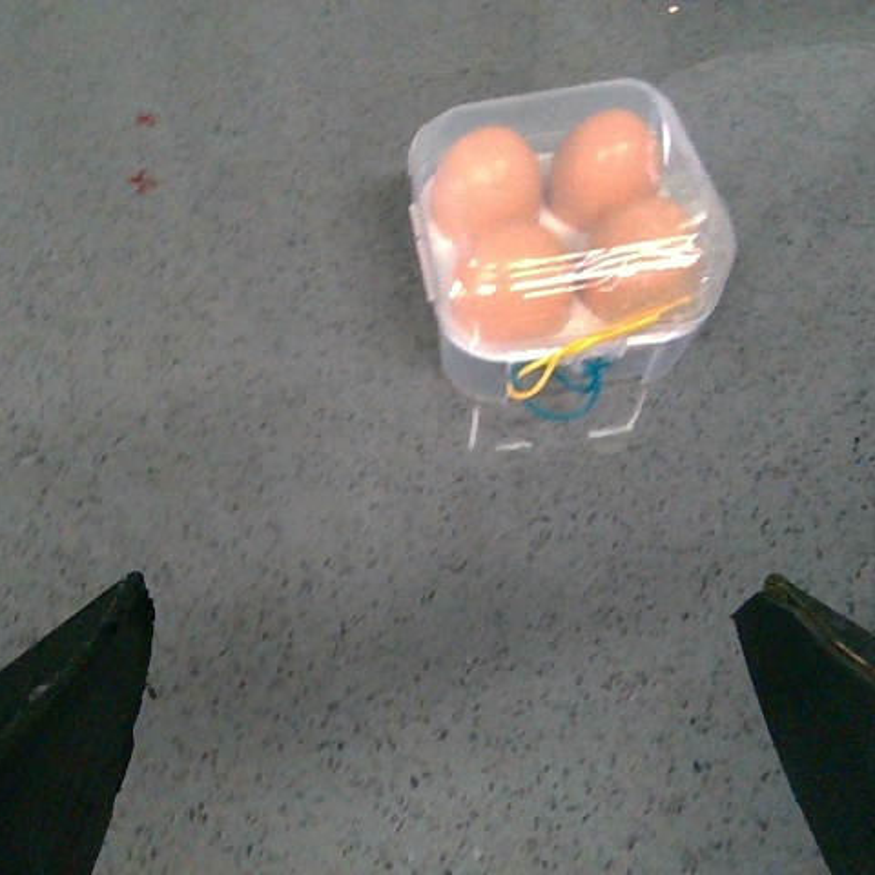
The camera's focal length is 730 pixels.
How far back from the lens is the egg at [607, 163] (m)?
0.256 m.
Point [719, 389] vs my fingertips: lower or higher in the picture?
Higher.
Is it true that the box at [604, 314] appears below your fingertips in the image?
No.
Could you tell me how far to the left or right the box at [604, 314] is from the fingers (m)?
Right by 0.067 m.
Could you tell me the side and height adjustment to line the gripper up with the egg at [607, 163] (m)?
Right by 0.073 m, up by 0.029 m.
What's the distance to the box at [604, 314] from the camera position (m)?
0.243 m.
